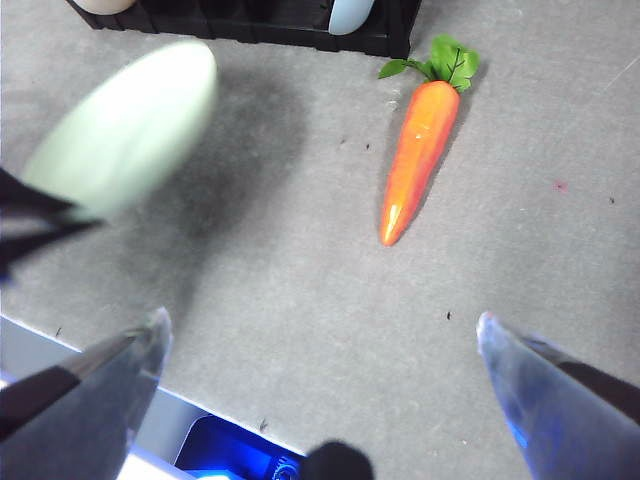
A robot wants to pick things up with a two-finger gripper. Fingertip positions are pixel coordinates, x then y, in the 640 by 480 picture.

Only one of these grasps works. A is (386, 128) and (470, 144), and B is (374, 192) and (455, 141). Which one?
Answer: A

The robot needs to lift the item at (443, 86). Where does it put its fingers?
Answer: [[383, 165], [447, 176]]

